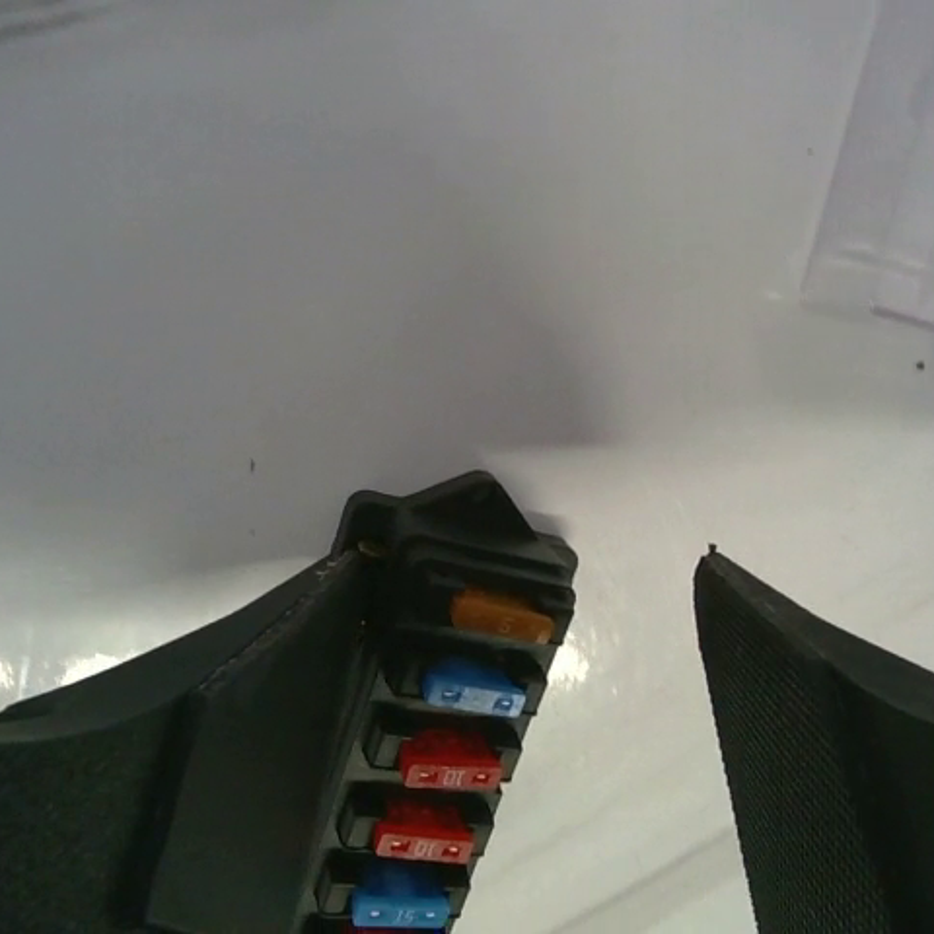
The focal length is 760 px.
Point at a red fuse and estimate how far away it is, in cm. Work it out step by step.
Position in the image: (452, 759)
Endpoints: (450, 730), (450, 789)
Size in pixels = 789 − 730 = 59 px
Actual size ≈ 1.1 cm
Distance = focal length × actual size / size in pixels = 760 × 1.1 / 59 = 14.2 cm
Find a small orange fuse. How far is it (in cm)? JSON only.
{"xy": [477, 611], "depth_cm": 14.2}
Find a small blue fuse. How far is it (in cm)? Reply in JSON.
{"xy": [456, 682], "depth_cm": 14.2}
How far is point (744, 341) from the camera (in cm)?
17.7
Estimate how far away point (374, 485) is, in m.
0.156
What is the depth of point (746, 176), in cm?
16.6
